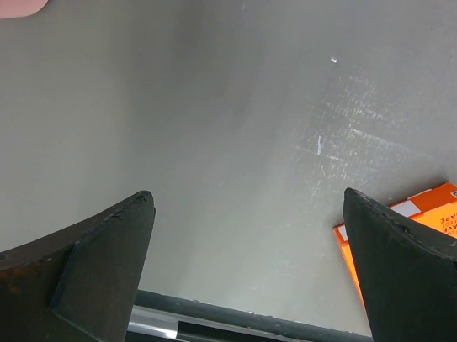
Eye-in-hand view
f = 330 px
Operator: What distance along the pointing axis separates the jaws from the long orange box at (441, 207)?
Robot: 0.043 metres along the approach axis.
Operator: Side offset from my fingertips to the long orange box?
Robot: I'd say 0.141 metres to the right.
